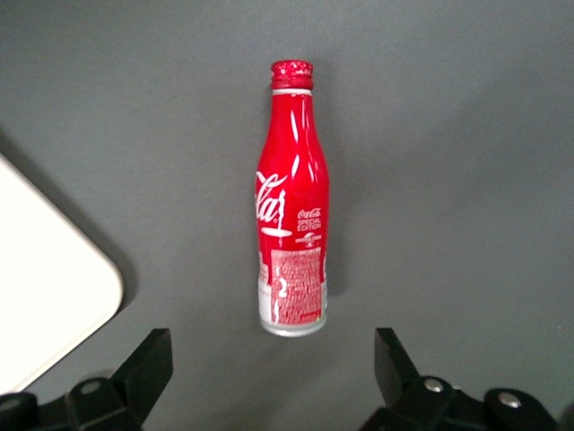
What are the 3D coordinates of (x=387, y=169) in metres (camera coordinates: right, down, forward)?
(0.075, -0.037, 0.272)

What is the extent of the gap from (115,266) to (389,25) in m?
0.28

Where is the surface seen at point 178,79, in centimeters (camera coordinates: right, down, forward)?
(-8.2, -9.8, 24.8)

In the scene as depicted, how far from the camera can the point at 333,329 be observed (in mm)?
301

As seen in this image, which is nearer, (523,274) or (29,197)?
(29,197)

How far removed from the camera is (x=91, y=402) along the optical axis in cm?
9.3

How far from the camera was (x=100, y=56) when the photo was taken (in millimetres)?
241

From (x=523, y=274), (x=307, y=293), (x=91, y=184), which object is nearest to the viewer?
(x=307, y=293)

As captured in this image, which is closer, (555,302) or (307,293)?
(307,293)

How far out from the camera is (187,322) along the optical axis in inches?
11.45

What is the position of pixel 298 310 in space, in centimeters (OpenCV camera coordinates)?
(0.5, 6.5, 23.9)

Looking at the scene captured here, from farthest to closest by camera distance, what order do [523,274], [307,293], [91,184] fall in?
[523,274] → [91,184] → [307,293]

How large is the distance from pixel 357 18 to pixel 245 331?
261mm

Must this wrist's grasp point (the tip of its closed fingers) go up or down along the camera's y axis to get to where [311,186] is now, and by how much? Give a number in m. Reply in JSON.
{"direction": "up", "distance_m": 0.072}

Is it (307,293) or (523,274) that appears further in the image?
(523,274)

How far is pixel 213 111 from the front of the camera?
254 millimetres

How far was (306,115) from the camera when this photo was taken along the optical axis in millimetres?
221

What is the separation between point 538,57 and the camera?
261 millimetres

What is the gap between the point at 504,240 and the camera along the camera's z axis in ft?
0.96

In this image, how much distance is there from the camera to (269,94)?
25.4 cm

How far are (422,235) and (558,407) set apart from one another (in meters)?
0.23

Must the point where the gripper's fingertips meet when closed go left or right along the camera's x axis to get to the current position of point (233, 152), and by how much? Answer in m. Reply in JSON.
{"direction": "left", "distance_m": 0.034}

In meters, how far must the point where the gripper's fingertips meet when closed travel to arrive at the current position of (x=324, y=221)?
0.10

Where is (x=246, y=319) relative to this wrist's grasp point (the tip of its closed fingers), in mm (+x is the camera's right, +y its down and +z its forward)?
(-29, 34, 138)

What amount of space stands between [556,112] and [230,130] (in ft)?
0.84

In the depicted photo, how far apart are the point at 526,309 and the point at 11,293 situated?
439 millimetres

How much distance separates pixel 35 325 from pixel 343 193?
0.894 feet
